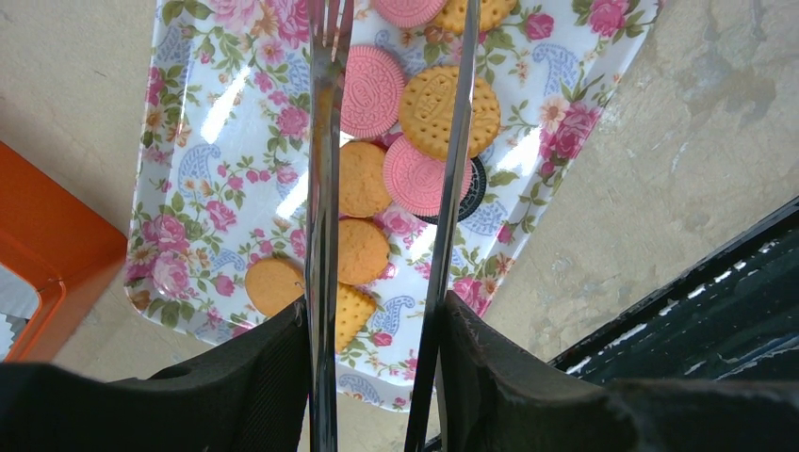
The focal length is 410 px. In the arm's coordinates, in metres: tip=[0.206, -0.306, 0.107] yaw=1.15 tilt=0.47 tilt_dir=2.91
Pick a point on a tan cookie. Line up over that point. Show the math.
Tan cookie: pixel (365, 200)
Going straight down, the gripper lands at: (406, 216)
Gap right in the image: about -0.023 m
Gap up in the image: about 0.012 m
Image right, in the arm's axes = (cos(yaw), sin(yaw)) = (cos(1.15), sin(1.15)) = (0.408, 0.913)
Image up, in the arm's axes = (-sin(yaw), cos(yaw)) = (-0.913, 0.408)
Move = gap right * image right + gap up * image up = -0.023 * (0.408, 0.913) + 0.012 * (-0.913, 0.408) = (-0.020, -0.016) m
Goal = tip + move = (0.206, -0.306) + (-0.020, -0.016) = (0.186, -0.322) m
Distance to move = sqrt((-0.020)^2 + (-0.016)^2) = 0.026 m
Already lined up (within 0.02 m)? 0.026 >= 0.02, so no
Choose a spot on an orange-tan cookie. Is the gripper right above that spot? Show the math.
Orange-tan cookie: pixel (362, 239)
Going straight down, the gripper lands at: (406, 216)
Gap right in the image: about -0.025 m
Gap up in the image: about -0.012 m
Image right, in the arm's axes = (cos(yaw), sin(yaw)) = (cos(1.15), sin(1.15)) = (0.408, 0.913)
Image up, in the arm's axes = (-sin(yaw), cos(yaw)) = (-0.913, 0.408)
Move = gap right * image right + gap up * image up = -0.025 * (0.408, 0.913) + (-0.012) * (-0.913, 0.408) = (0.001, -0.028) m
Goal = tip + move = (0.206, -0.306) + (0.001, -0.028) = (0.207, -0.334) m
Distance to move = sqrt(0.001^2 + (-0.028)^2) = 0.028 m
Lined up (within 0.02 m)? 0.028 >= 0.02, so no
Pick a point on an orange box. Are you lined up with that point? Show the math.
Orange box: pixel (62, 247)
Going straight down, the gripper lands at: (406, 216)
Gap right in the image: about -0.192 m
Gap up in the image: about -0.015 m
Image right, in the arm's axes = (cos(yaw), sin(yaw)) = (cos(1.15), sin(1.15)) = (0.408, 0.913)
Image up, in the arm's axes = (-sin(yaw), cos(yaw)) = (-0.913, 0.408)
Move = gap right * image right + gap up * image up = -0.192 * (0.408, 0.913) + (-0.015) * (-0.913, 0.408) = (-0.065, -0.181) m
Goal = tip + move = (0.206, -0.306) + (-0.065, -0.181) = (0.141, -0.487) m
Distance to move = sqrt((-0.065)^2 + (-0.181)^2) = 0.192 m
Lined up (within 0.02 m)? 0.192 >= 0.02, so no
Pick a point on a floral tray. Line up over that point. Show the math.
Floral tray: pixel (223, 151)
Going straight down, the gripper lands at: (406, 216)
Gap right in the image: about -0.105 m
Gap up in the image: about 0.035 m
Image right, in the arm's axes = (cos(yaw), sin(yaw)) = (cos(1.15), sin(1.15)) = (0.408, 0.913)
Image up, in the arm's axes = (-sin(yaw), cos(yaw)) = (-0.913, 0.408)
Move = gap right * image right + gap up * image up = -0.105 * (0.408, 0.913) + 0.035 * (-0.913, 0.408) = (-0.075, -0.082) m
Goal = tip + move = (0.206, -0.306) + (-0.075, -0.082) = (0.131, -0.388) m
Distance to move = sqrt((-0.075)^2 + (-0.082)^2) = 0.111 m
Already lined up (within 0.02 m)? 0.111 >= 0.02, so no
